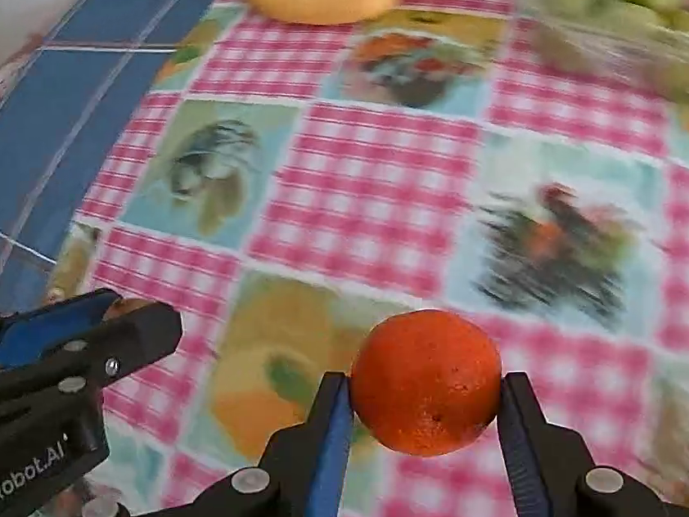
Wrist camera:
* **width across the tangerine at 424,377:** 0.03 m.
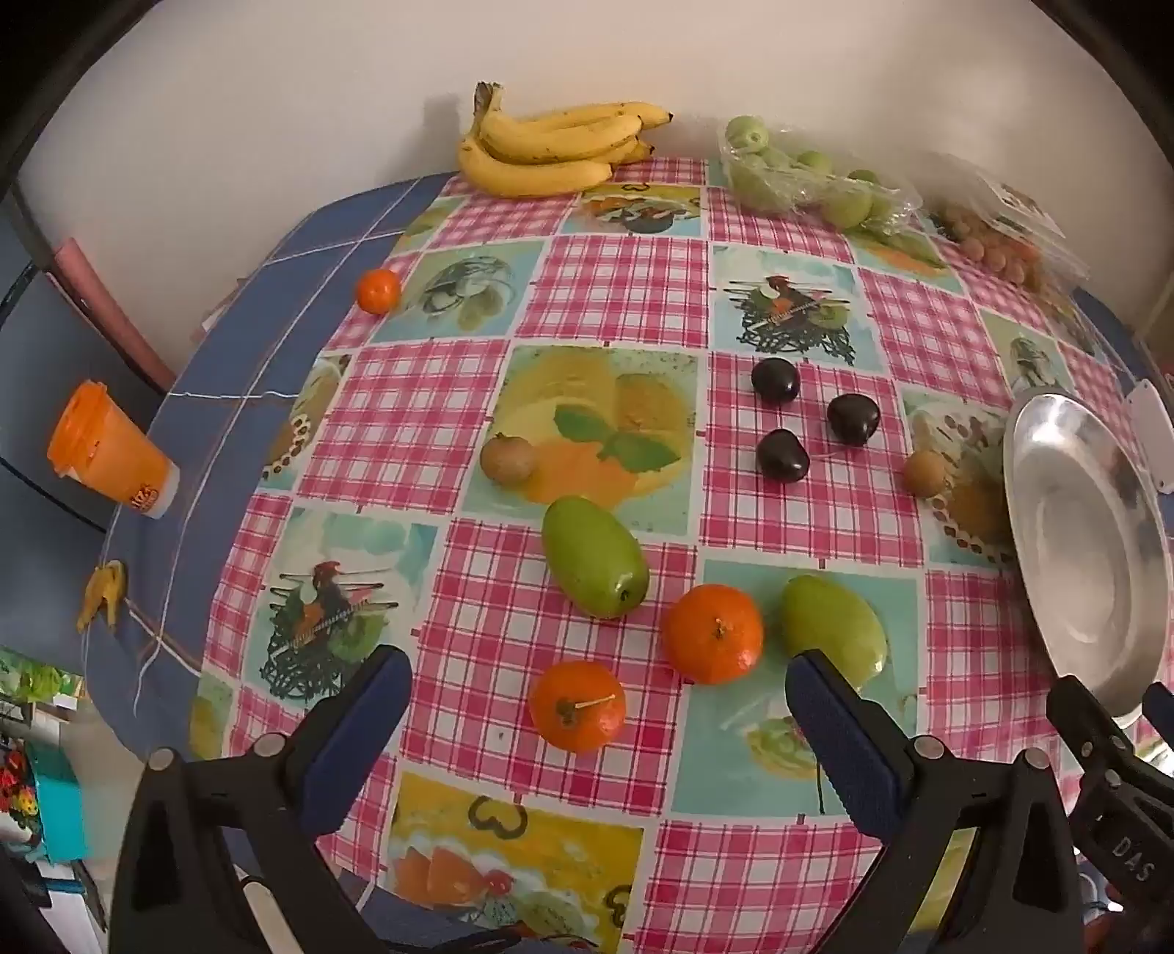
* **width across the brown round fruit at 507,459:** 0.03 m.
